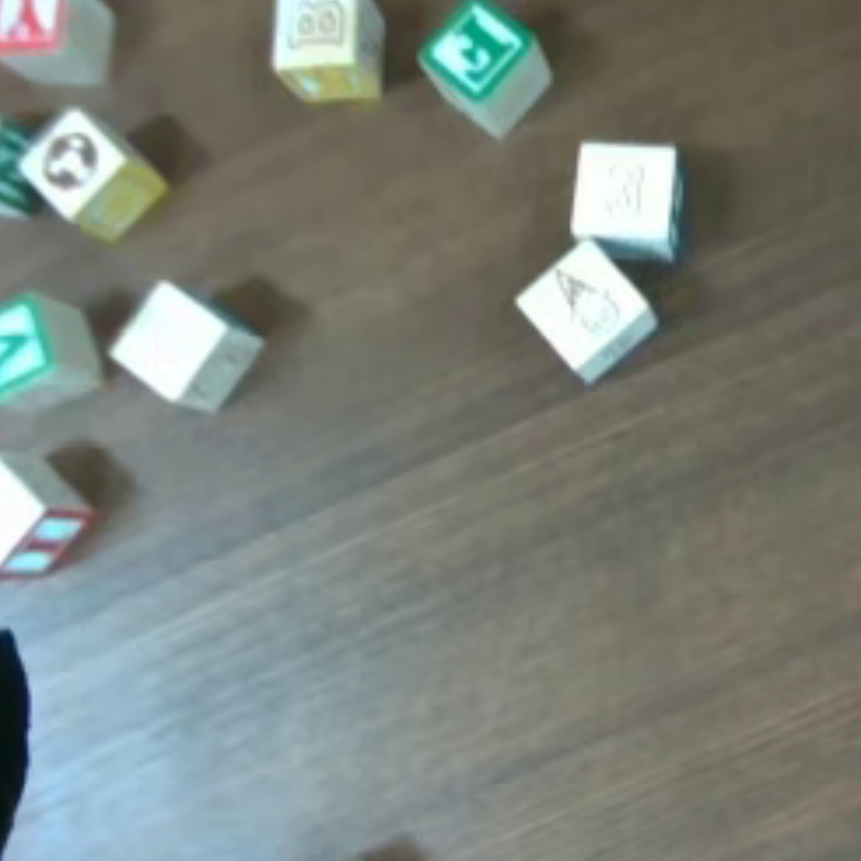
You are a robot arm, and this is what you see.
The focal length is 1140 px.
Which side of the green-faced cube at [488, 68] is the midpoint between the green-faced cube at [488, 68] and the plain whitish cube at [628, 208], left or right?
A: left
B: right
B
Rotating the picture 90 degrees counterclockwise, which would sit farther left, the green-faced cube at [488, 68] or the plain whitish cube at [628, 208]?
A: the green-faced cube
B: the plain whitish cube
A
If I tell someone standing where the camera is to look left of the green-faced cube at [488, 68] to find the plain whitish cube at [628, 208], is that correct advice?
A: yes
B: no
B
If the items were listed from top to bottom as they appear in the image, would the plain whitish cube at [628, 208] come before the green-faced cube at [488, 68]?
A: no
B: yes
A
